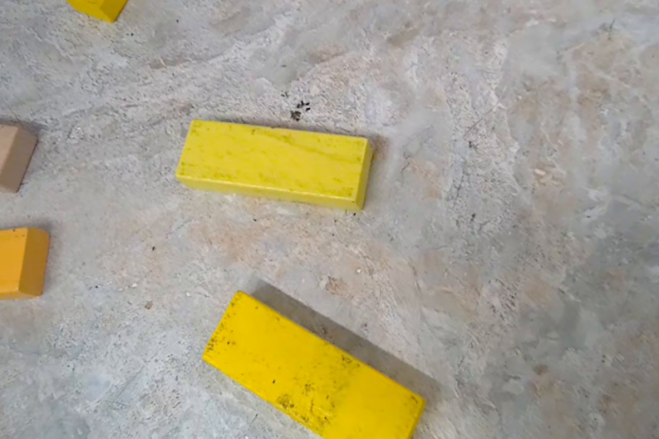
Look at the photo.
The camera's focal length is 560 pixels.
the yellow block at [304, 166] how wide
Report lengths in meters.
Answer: 0.031 m
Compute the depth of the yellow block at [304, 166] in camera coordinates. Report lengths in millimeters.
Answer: 261 mm
